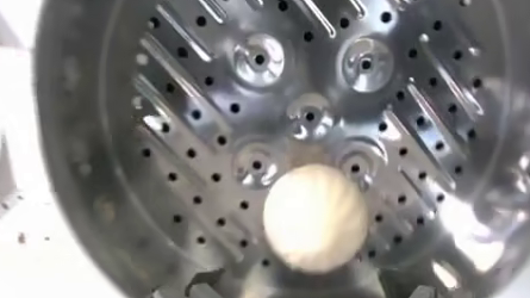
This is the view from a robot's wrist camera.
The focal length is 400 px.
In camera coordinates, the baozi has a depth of 0.27 m.
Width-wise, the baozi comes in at 0.08 m.
